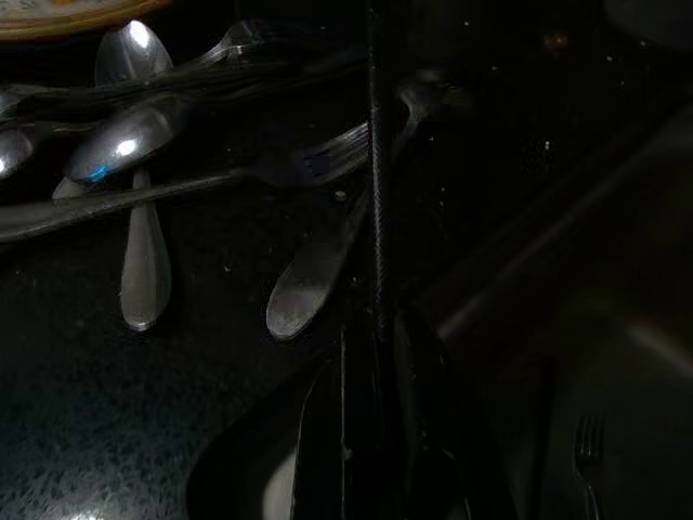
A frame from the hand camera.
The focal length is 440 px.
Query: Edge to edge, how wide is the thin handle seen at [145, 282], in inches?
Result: 0.7 inches
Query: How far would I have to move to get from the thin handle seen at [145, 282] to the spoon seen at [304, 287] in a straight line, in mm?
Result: 57 millimeters
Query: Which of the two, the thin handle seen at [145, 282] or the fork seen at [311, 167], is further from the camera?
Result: the fork
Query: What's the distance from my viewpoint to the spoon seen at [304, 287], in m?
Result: 0.164 meters
